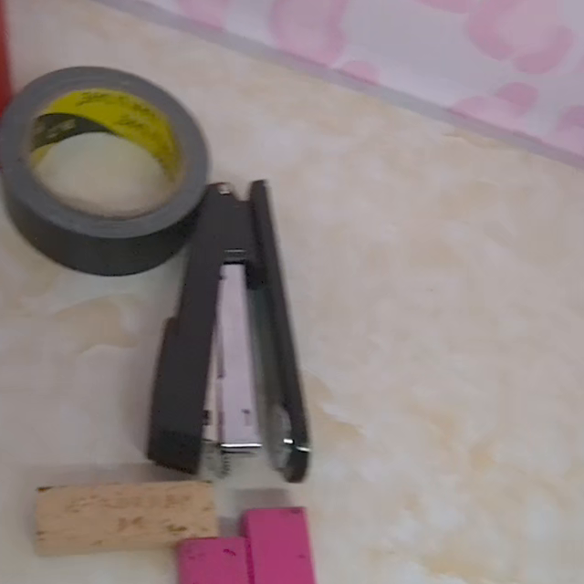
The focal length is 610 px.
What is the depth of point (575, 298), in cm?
39.7
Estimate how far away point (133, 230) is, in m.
0.30
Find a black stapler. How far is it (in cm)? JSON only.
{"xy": [224, 407], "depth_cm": 27.8}
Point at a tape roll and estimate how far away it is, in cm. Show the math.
Pixel: (78, 99)
Endpoints: (65, 265), (129, 73)
Size in pixels = √((129 - 65)² + (265 - 73)²) = 202 px
True size ≈ 11.0 cm
Depth = focal length · true size / size in pixels = 610 · 11.0 / 202 = 33.2 cm
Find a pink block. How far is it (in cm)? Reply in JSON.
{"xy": [279, 552], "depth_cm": 26.5}
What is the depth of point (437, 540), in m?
0.30
